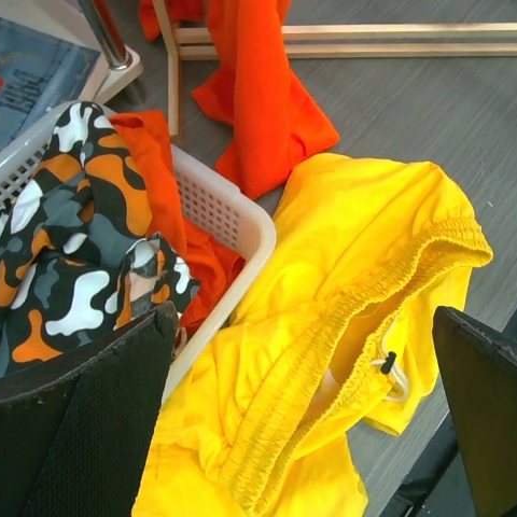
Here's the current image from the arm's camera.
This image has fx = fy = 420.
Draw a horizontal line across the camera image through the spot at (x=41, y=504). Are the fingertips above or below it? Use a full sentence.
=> In the camera image, the fingertips are above the spot at (x=41, y=504).
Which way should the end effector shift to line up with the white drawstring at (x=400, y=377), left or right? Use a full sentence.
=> Compared with the jaws, the white drawstring at (x=400, y=377) is off to the right.
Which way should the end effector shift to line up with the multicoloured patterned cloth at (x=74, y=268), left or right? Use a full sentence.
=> Compared with the jaws, the multicoloured patterned cloth at (x=74, y=268) is off to the left.
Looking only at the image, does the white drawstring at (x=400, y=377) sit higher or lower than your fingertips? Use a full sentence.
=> The white drawstring at (x=400, y=377) is lower in the image.
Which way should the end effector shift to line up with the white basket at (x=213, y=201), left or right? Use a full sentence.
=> Compared with the jaws, the white basket at (x=213, y=201) is off to the left.
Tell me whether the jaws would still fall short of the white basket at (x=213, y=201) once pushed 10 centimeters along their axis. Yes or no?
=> Yes.
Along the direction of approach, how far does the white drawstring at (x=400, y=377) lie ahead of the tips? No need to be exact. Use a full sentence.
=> The forward offset of the white drawstring at (x=400, y=377) from the gripper's fingertips along the tool axis is 9 centimeters.
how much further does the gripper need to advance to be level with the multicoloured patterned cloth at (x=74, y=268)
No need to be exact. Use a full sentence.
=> Projected onto the approach axis, the distance from the fingertips to the multicoloured patterned cloth at (x=74, y=268) comes to 10 centimeters.
